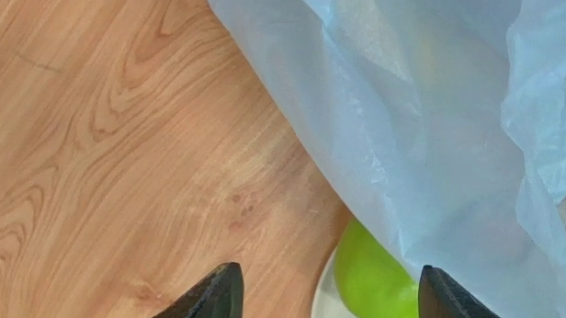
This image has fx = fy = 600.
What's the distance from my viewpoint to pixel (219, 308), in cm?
Approximately 11.7 centimeters.
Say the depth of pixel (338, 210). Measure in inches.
Approximately 15.4 inches.
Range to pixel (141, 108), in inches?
Approximately 14.9 inches.
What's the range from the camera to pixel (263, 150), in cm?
Approximately 38.3 centimeters.
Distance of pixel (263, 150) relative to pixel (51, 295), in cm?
Approximately 17.5 centimeters.
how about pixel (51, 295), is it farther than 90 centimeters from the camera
No.
